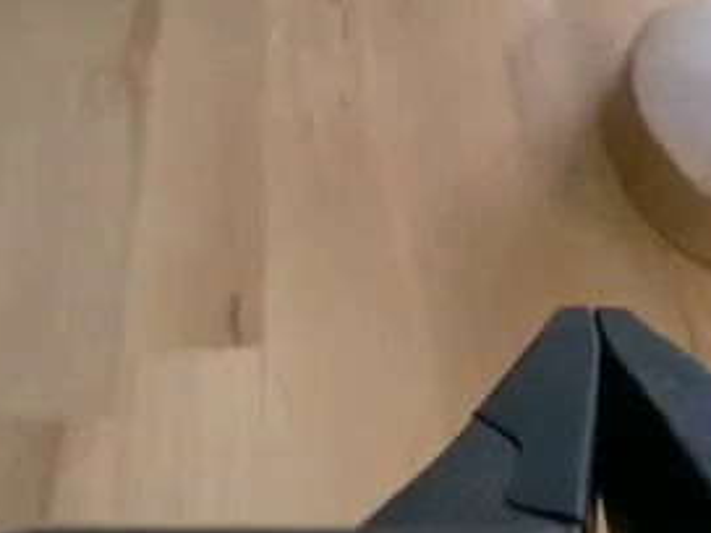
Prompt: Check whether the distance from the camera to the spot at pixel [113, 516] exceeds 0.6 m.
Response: No

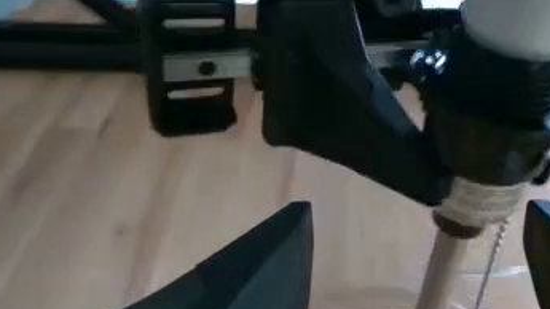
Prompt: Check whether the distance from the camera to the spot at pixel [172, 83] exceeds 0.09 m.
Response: Yes

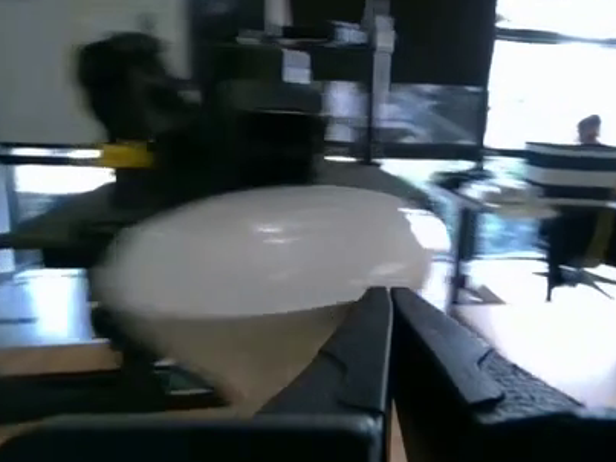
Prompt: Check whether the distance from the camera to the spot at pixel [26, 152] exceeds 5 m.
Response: No

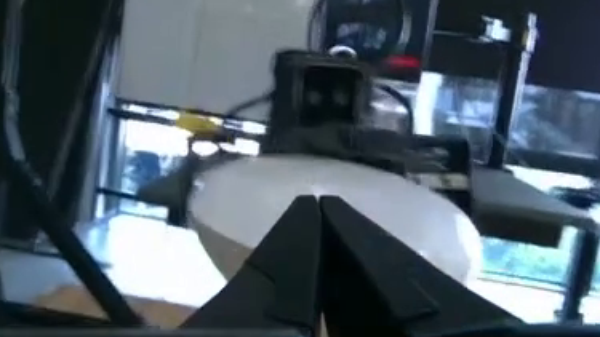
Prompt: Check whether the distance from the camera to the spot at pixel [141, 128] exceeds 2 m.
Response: Yes

